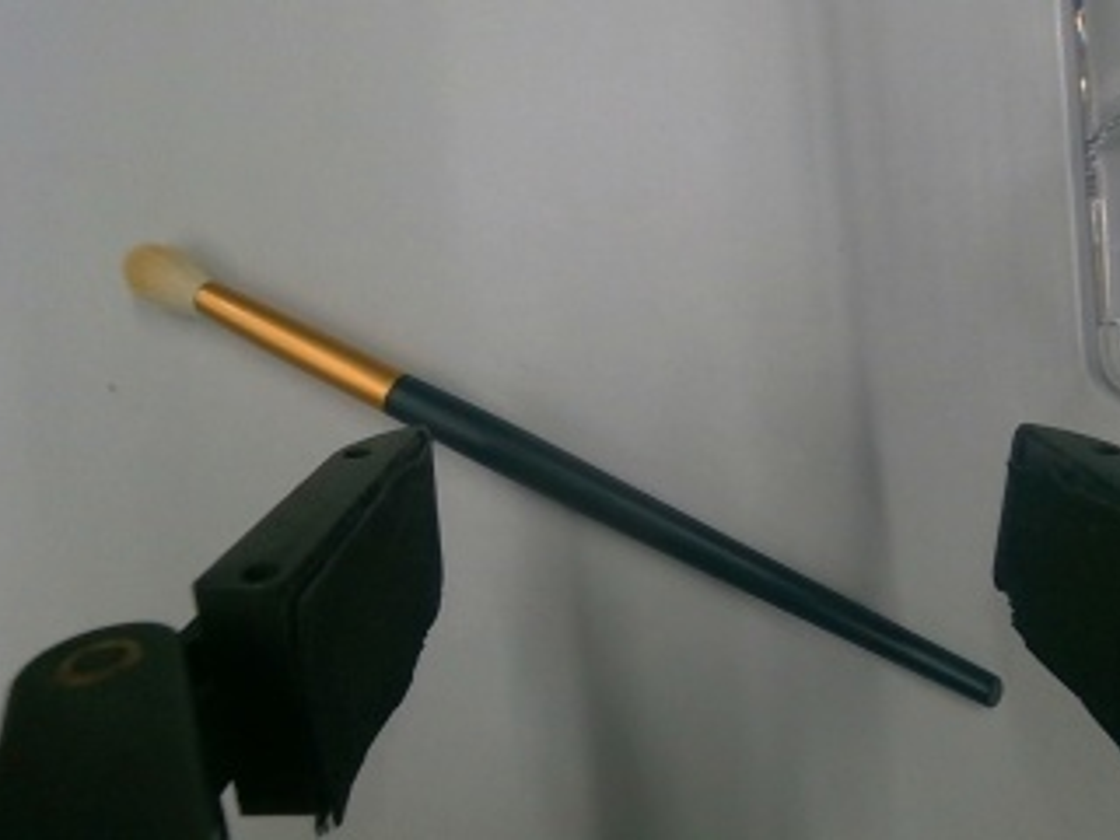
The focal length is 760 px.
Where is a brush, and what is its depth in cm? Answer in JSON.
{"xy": [610, 495], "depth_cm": 12.1}
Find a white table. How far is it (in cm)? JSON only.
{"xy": [488, 159], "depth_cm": 12.7}
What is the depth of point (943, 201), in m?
0.127
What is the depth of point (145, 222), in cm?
12.7
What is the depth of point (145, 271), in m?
0.119
